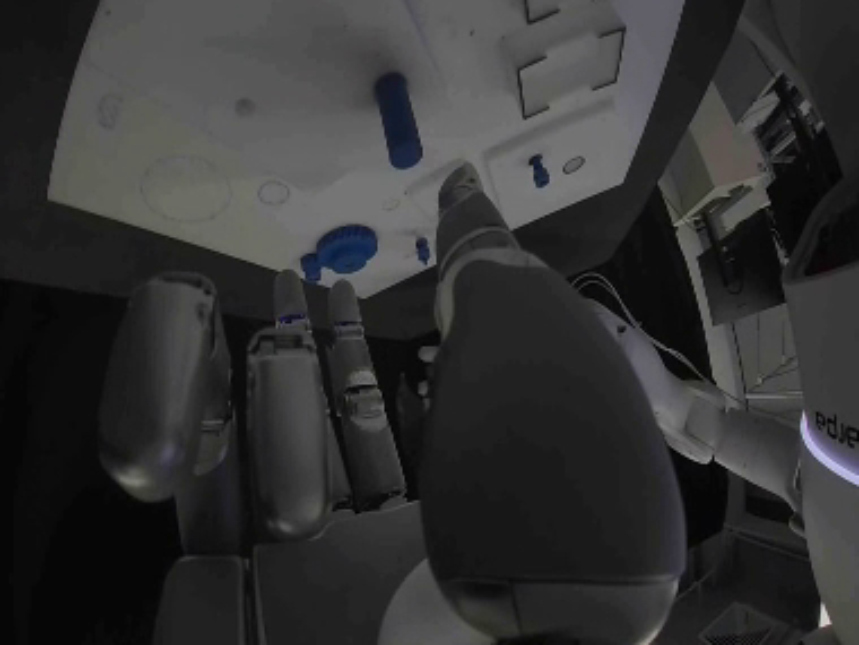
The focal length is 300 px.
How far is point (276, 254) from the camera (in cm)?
27.0
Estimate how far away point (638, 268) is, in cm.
107.0
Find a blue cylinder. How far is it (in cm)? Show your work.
Pixel: (392, 91)
Opposite edges: (388, 76), (409, 166)
Size in pixels = √((409 − 388)² + (166 − 76)²) = 92 px
Physical size ≈ 4.2 cm
Distance from the camera = focal length × physical size / size in pixels = 300 × 4.2 / 92 = 13.7 cm
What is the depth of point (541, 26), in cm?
11.4
